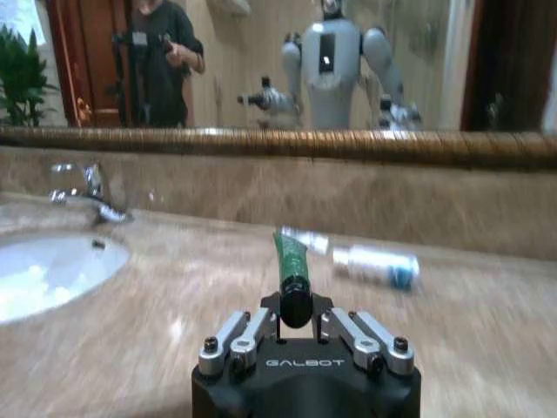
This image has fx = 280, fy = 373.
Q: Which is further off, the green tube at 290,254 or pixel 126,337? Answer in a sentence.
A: As for the green tube at 290,254 and pixel 126,337, the farther away is pixel 126,337.
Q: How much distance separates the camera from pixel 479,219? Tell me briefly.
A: Looking through the camera, pixel 479,219 is about 0.533 m away.
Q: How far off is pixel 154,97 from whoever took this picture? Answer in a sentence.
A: From the viewpoint of this photo, pixel 154,97 is 1.642 m away.
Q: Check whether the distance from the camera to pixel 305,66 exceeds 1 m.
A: yes
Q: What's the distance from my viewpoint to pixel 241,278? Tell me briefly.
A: The depth of pixel 241,278 is 0.493 m.
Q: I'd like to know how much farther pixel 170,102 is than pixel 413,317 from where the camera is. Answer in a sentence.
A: How much farther pixel 170,102 is than pixel 413,317 from the camera: 1.320 m.
